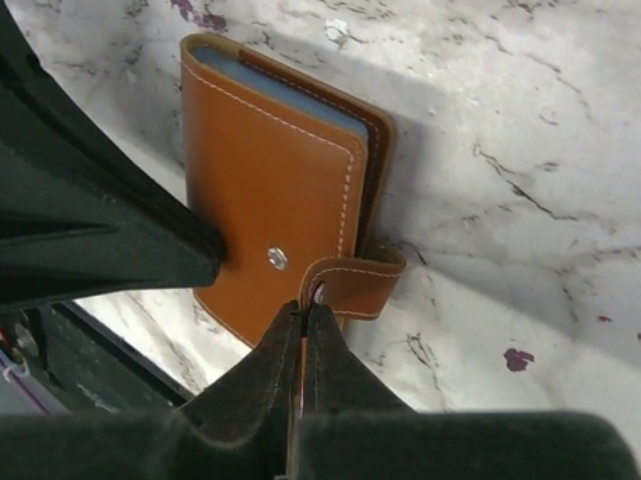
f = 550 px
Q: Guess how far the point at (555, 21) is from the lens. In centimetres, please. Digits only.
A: 11.3
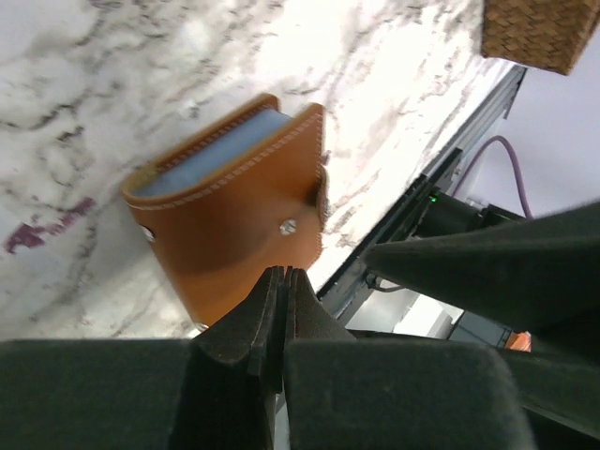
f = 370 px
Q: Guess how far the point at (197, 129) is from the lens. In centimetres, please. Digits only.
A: 13.1
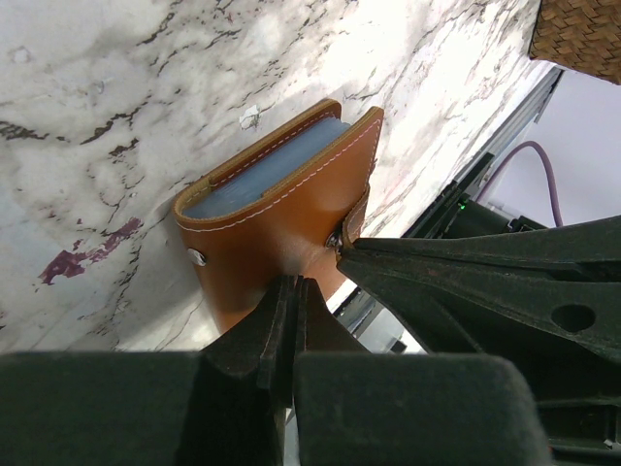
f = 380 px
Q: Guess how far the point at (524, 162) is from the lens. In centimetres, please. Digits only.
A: 67.3
